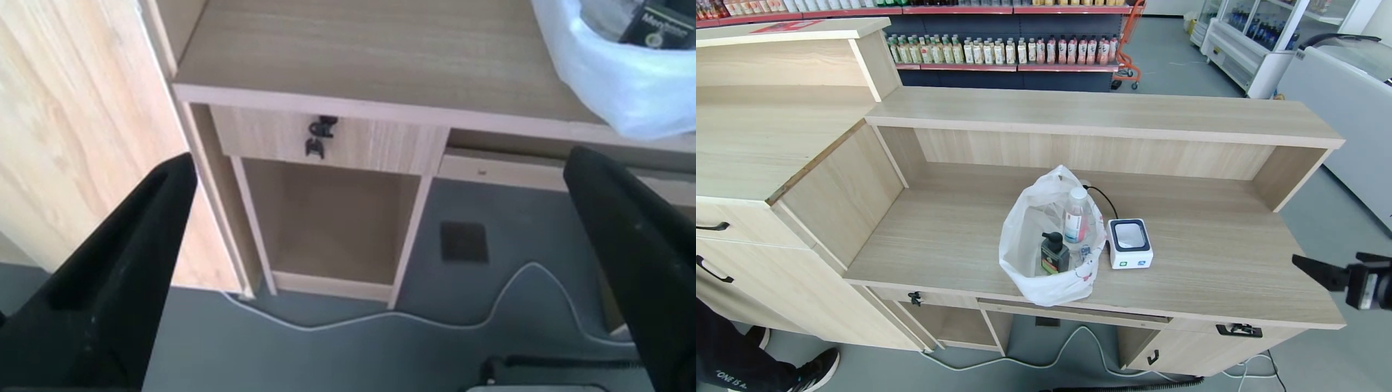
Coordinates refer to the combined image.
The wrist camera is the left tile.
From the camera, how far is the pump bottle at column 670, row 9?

~48.4 centimetres.

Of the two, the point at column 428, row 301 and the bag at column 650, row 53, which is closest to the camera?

The bag at column 650, row 53.

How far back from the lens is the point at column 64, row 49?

~51.4 centimetres.

